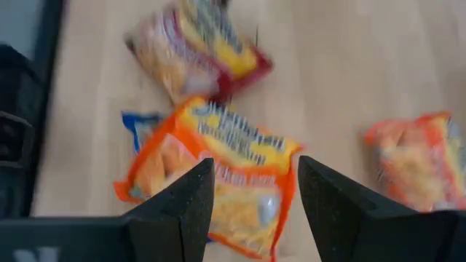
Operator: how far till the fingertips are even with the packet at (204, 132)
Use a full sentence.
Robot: The approach-axis offset between the TCP and the packet at (204, 132) is 85 mm.
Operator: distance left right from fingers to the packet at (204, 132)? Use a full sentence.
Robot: Centering the tool tip on the packet at (204, 132) calls for a sideways translation of 34 mm to the left.
